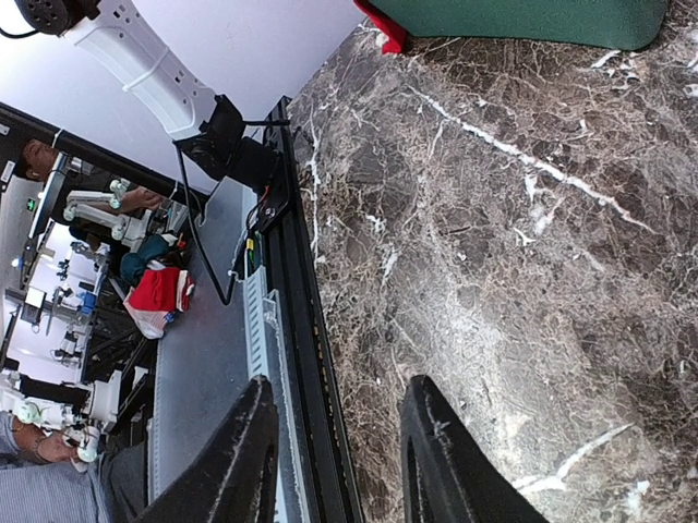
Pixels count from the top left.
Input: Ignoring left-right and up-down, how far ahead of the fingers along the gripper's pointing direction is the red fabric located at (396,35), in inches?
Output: 15.3
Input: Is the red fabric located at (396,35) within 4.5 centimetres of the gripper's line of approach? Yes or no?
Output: No.
